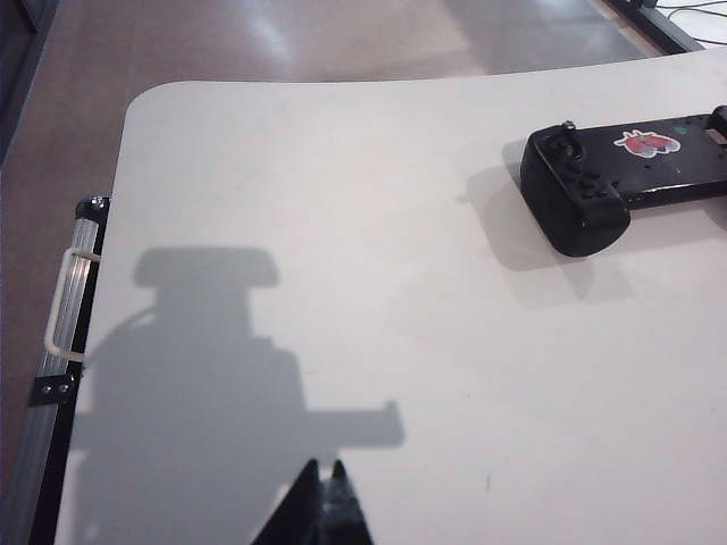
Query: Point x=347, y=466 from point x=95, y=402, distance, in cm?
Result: 14.6 cm.
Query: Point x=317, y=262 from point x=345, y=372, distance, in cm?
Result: 8.8 cm.
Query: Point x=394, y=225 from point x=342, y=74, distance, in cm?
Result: 160.1 cm.
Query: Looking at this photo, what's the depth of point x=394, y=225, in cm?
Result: 38.5 cm.
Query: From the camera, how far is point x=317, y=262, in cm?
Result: 36.0 cm.
